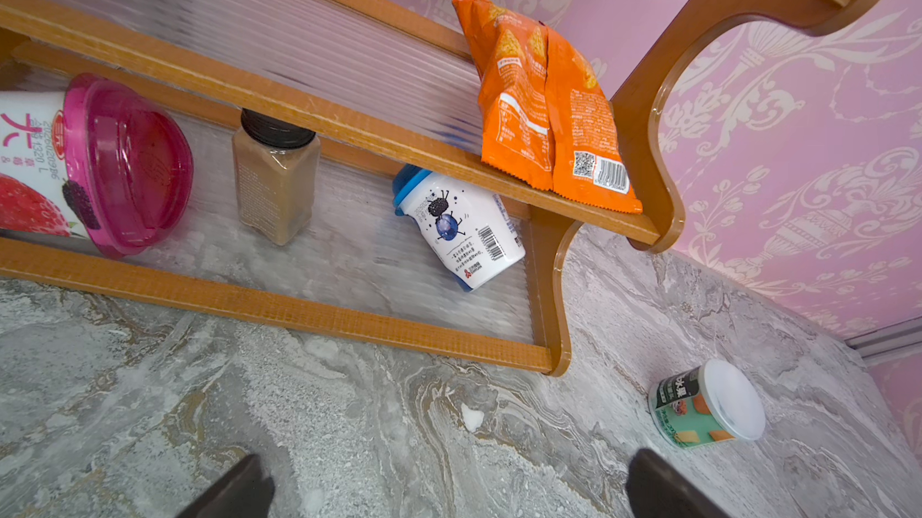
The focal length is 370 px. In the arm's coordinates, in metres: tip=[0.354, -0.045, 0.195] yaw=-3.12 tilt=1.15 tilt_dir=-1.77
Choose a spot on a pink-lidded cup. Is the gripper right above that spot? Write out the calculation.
Pink-lidded cup: pixel (74, 161)
Going straight down, the gripper lands at: (323, 515)
Gap right in the picture ≈ -0.168 m
Gap up in the picture ≈ 0.138 m
Picture right, in the arm's axes = (cos(yaw), sin(yaw)) = (cos(-3.12), sin(-3.12)) = (-1.000, -0.022)
Picture up, in the arm's axes = (-sin(yaw), cos(yaw)) = (0.022, -1.000)
Move = gap right × picture right + gap up × picture up = -0.168 × (-1.000, -0.022) + 0.138 × (0.022, -1.000) = (0.171, -0.134) m
Target = tip + move = (0.354, -0.045) + (0.171, -0.134) = (0.525, -0.179) m
Distance to move = √(0.171² + (-0.134)²) = 0.217 m
Lined up (within 0.02 m)? 0.217 ≥ 0.02, so no
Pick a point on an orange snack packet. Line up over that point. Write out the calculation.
Orange snack packet: pixel (504, 35)
Going straight down, the gripper lands at: (323, 515)
Gap right in the picture ≈ 0.029 m
Gap up in the picture ≈ 0.216 m
Picture right, in the arm's axes = (cos(yaw), sin(yaw)) = (cos(-3.12), sin(-3.12)) = (-1.000, -0.022)
Picture up, in the arm's axes = (-sin(yaw), cos(yaw)) = (0.022, -1.000)
Move = gap right × picture right + gap up × picture up = 0.029 × (-1.000, -0.022) + 0.216 × (0.022, -1.000) = (-0.024, -0.217) m
Target = tip + move = (0.354, -0.045) + (-0.024, -0.217) = (0.330, -0.262) m
Distance to move = √((-0.024)² + (-0.217)²) = 0.218 m
Lined up before the move (within 0.02 m)? 0.218 ≥ 0.02, so no
